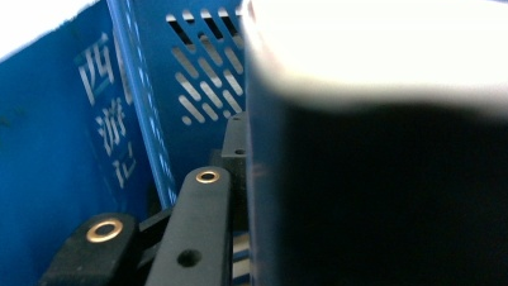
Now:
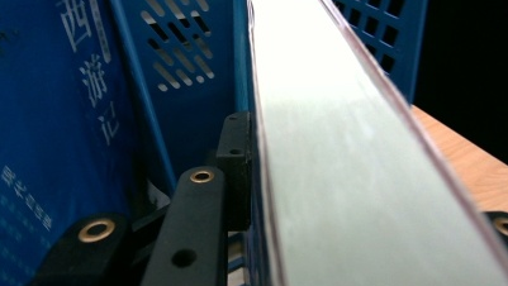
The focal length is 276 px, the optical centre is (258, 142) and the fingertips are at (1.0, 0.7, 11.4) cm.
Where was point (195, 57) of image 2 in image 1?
[224, 93]
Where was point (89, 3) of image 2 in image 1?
[114, 46]
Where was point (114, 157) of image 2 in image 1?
[127, 200]
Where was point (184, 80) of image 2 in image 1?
[210, 114]
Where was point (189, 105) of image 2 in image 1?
[212, 139]
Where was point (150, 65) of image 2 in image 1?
[175, 97]
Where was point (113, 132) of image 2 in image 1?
[128, 172]
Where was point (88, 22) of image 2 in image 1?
[110, 66]
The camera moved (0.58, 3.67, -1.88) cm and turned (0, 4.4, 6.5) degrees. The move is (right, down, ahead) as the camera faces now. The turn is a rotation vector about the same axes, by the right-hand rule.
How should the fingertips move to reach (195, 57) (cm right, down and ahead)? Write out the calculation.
In image 1: (224, 93)
Lens distortion: small
Without the rotation = (224, 93) rotated by (0, -4.4, -6.5) degrees = (197, 98)
Parallax in y = 98 - 57 = 41 px
Pixels from centre = 98 - 142 = -44 px
Depth = (focal length * move down - pixels from centre * move ahead) / parallax = (276 * 3.67 - (-44) * (-1.88)) / 41 = (1012.92 - 82.72) / 41 = 930.2 / 41 = 22.7 cm
Right of the camera = (x - centre x) * depth / focal length = (195 - 258) * 22.7 / 276 = -5.2 cm
Down from the camera = (y - centre y) * depth / focal length = (57 - 142) * 22.7 / 276 = -7.0 cm
Offset = (right, down, depth) - fingertips = (-5.2, -7.0, 22.7) - (1.0, 0.7, 11.4) = (-6.2, -7.7, 11.3) cm
Would closing now pinch that exact spot? no
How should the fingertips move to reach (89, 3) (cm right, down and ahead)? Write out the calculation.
In image 1: (114, 46)
Lens distortion: small
Without the rotation = (114, 46) rotated by (0, -4.4, -6.5) degrees = (75, 60)
Parallax in y = 60 - 3 = 57 px
Pixels from centre = 60 - 142 = -82 px
Depth = (focal length * move down - pixels from centre * move ahead) / parallax = (276 * 3.67 - (-82) * (-1.88)) / 57 = (1012.92 - 154.16) / 57 = 858.76 / 57 = 15.1 cm
Right of the camera: about -9.4 cm
Down from the camera: about -7.8 cm
Offset = (right, down, depth) - fingertips = (-9.4, -7.8, 15.1) - (1.0, 0.7, 11.4) = (-10.4, -8.5, 3.7) cm
Would closing now pinch that exact spot? no
